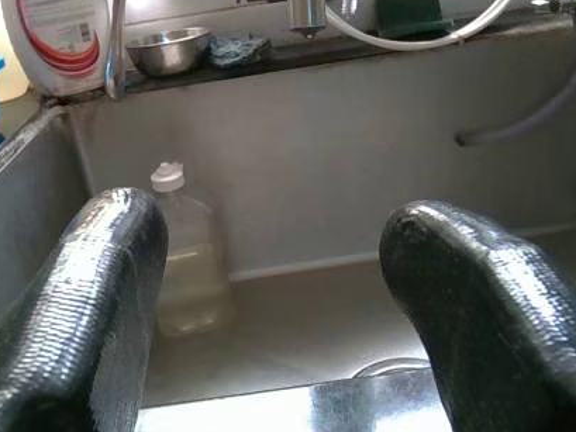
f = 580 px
What's the camera's distance to pixel (102, 256)? In centimetres, please. -> Approximately 7.0 cm.
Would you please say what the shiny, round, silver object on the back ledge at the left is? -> It is a metal bowl.
Say the depth of the bottle located at (188, 259). In centimetres, please. -> 52.9 cm.
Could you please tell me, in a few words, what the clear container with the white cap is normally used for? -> Holding and dispensing liquid
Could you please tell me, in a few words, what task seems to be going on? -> Reaching into a sink
